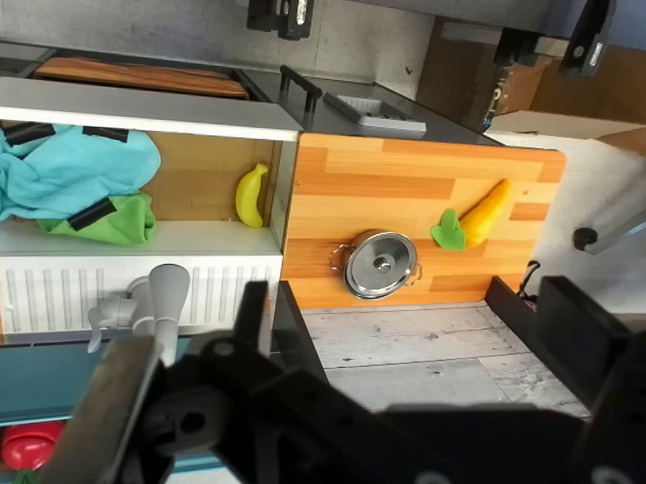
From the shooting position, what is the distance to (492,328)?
30.77 inches

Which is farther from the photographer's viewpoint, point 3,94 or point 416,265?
point 416,265

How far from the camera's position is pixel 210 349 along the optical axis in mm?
112

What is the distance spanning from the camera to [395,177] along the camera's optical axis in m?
0.648

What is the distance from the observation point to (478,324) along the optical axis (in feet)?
2.557

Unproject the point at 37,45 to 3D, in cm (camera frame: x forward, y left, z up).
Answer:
(92.2, 53.4, 36.8)

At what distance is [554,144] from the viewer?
4.958 ft

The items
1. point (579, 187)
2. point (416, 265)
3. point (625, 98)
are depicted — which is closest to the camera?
point (416, 265)

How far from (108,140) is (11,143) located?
100 millimetres

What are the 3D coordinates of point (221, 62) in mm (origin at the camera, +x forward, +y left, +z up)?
(1064, 220, 388)

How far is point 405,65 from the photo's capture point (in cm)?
120.1

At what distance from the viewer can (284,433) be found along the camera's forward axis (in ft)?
0.285

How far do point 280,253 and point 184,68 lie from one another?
1.694ft

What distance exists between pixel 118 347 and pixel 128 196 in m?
0.507

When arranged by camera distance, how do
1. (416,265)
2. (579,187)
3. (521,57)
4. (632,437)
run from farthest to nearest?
(579,187)
(416,265)
(521,57)
(632,437)

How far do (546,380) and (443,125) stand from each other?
1.359 feet

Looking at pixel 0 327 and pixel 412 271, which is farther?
pixel 412 271

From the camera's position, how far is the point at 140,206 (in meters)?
0.576

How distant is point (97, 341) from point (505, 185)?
0.571m

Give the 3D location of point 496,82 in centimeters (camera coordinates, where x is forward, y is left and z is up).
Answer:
(91.3, -32.0, 29.5)

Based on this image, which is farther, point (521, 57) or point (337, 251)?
point (337, 251)

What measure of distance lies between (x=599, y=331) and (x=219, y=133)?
0.507 m

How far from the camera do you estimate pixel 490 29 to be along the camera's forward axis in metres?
0.552
